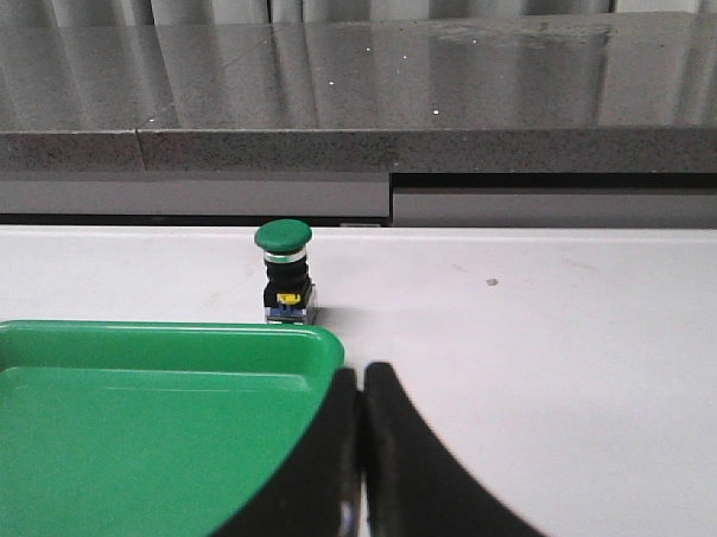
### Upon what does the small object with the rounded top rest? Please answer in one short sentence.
It rests on the white surface, just behind the green tray.

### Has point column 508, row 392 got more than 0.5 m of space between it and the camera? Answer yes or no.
no

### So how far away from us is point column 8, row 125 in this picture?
0.539 m

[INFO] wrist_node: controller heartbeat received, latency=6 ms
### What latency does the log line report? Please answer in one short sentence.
The reported latency is 6 ms.

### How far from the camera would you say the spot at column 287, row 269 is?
0.388 m

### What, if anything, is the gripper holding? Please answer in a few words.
Nothing visible.

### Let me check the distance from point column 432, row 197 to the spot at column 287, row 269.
0.204 m

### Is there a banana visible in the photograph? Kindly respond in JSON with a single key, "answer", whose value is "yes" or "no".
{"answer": "no"}

